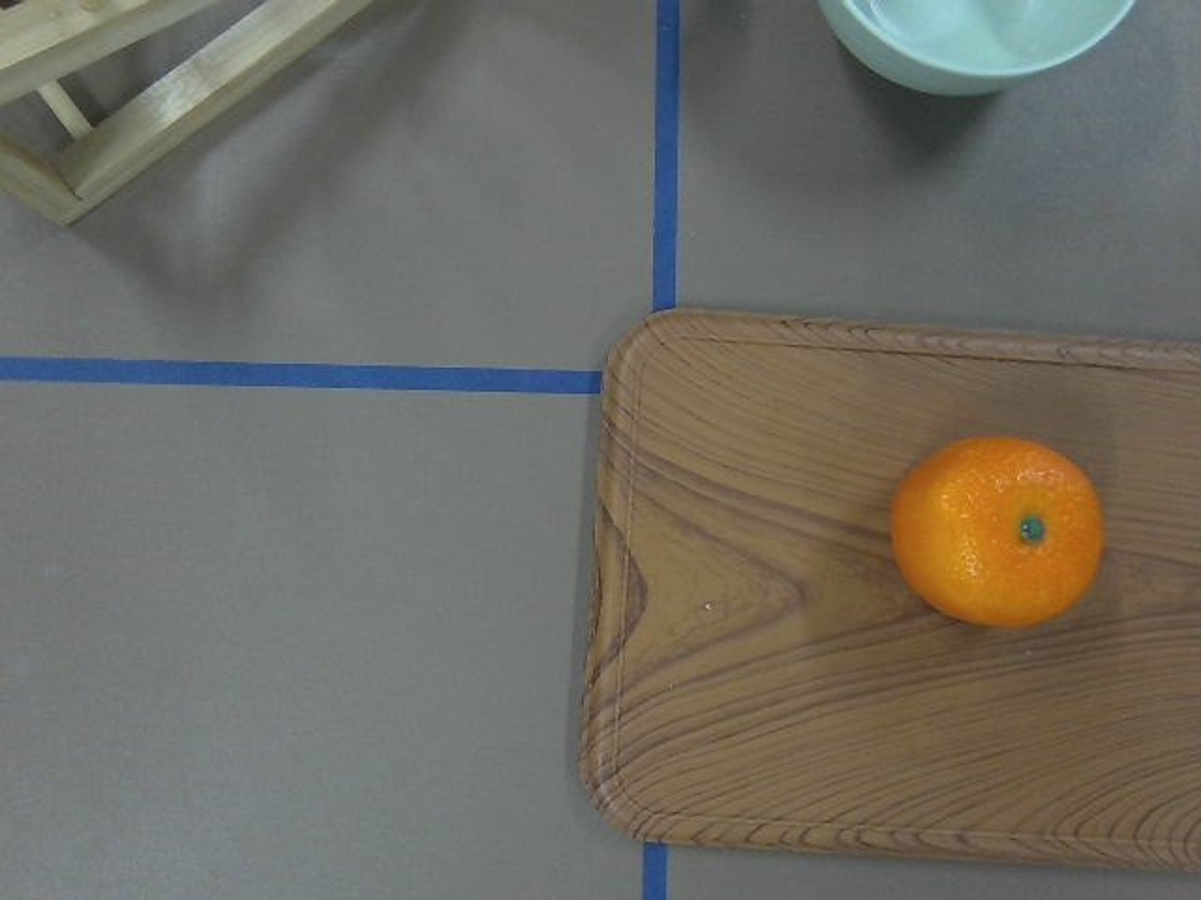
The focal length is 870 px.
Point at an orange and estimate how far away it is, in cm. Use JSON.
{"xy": [997, 531], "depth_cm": 30.7}
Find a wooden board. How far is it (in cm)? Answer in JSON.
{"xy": [789, 732], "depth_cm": 35.0}
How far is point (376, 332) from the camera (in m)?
0.371
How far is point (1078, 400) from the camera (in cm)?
36.3
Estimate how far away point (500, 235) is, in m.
0.375
